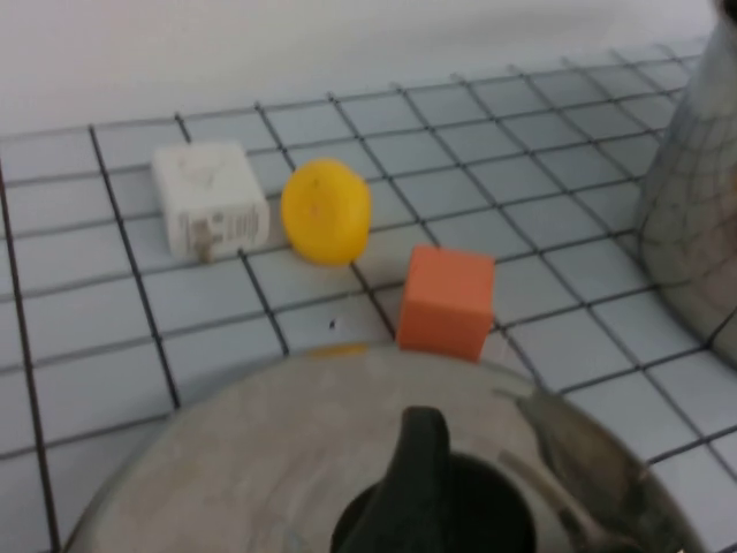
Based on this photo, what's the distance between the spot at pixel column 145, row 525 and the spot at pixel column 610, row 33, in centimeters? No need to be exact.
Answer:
About 49 centimeters.
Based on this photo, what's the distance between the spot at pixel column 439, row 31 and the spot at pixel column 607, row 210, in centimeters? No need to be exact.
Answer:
About 17 centimeters.
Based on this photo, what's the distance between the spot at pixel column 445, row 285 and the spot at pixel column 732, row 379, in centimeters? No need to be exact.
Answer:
About 14 centimeters.
